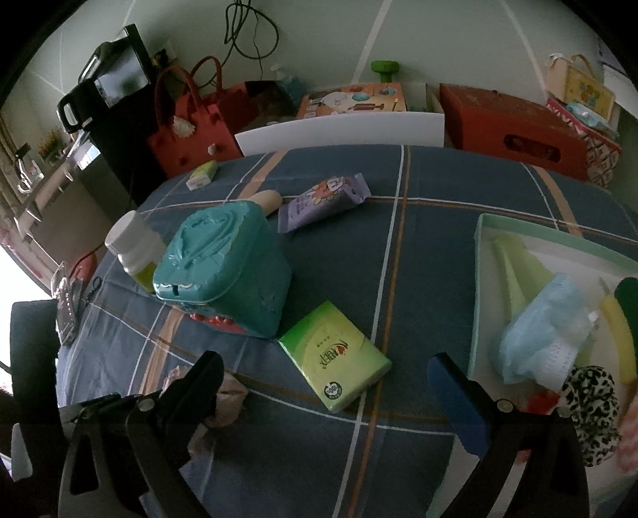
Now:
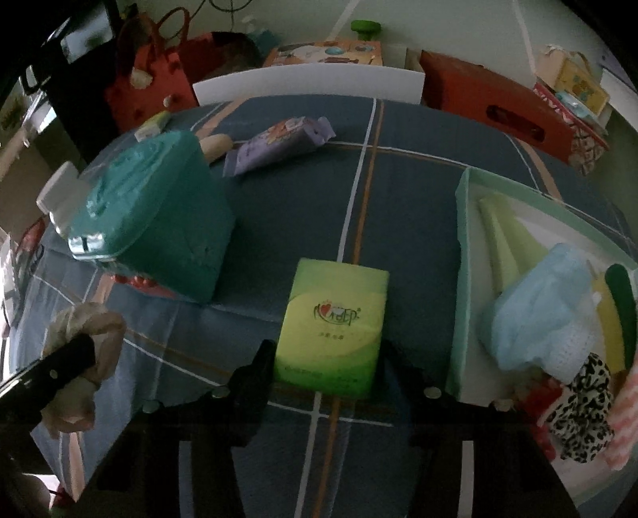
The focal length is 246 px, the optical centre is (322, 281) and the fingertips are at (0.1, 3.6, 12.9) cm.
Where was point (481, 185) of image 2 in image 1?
[495, 228]
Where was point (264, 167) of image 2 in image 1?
[312, 224]
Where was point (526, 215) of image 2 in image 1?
[537, 247]
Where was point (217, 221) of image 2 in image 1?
[280, 274]
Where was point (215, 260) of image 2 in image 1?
[279, 305]
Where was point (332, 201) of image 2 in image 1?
[371, 252]
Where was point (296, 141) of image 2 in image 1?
[338, 201]
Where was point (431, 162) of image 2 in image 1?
[453, 208]
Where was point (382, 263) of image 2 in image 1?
[412, 304]
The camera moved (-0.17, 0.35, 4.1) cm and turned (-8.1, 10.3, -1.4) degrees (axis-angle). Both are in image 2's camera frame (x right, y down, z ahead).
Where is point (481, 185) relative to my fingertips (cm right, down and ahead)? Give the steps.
In image 1: (495, 228)
Lens distortion: too large to triangulate
Depth ~ 14.6 cm
Right of the camera ~ 11.9 cm
Down from the camera ~ -7.2 cm
Offset = (right, down, depth) - fingertips = (11.9, -7.2, 14.6) - (0.1, 3.6, 12.9) = (11.8, -10.8, 1.7) cm
Would the fingertips close on that exact spot? no
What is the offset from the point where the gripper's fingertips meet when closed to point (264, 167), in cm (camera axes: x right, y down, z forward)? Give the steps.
In image 1: (312, 224)
Lens distortion: too large to triangulate
Depth ~ 19.5 cm
Right of the camera ~ -5.1 cm
Down from the camera ~ -9.9 cm
Offset = (right, down, depth) - fingertips = (-5.1, -9.9, 19.5) - (0.1, 3.6, 12.9) = (-5.2, -13.5, 6.6) cm
Would the fingertips close on that exact spot? no
